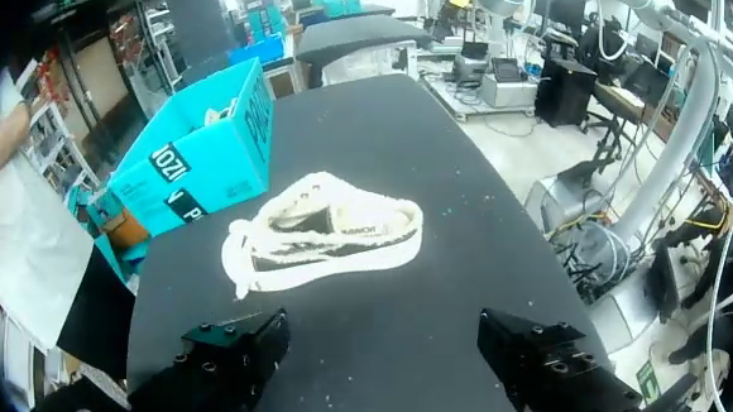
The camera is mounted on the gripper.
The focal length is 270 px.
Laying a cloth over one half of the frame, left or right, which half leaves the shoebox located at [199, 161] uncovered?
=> Right
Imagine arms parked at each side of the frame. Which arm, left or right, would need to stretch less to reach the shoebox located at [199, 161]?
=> Left
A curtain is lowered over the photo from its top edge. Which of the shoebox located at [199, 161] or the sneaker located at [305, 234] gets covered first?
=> The shoebox
